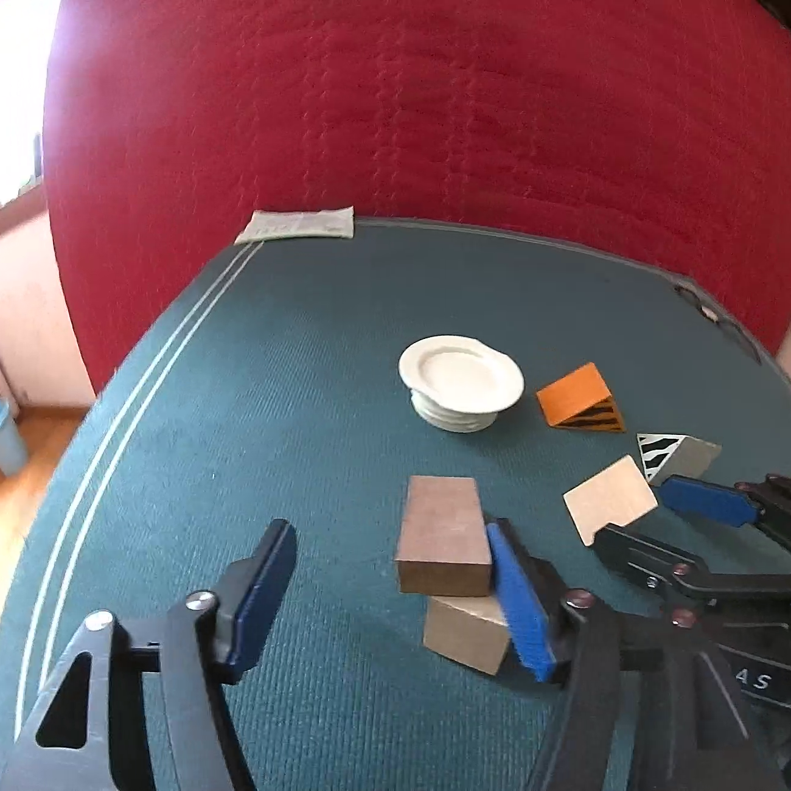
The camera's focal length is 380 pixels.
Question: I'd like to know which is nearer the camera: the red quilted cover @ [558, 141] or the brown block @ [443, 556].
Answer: the brown block

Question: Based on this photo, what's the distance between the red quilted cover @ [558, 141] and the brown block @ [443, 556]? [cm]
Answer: about 58.6cm

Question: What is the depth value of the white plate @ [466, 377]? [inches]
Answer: about 7.7in

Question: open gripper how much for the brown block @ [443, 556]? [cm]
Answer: about 2.7cm

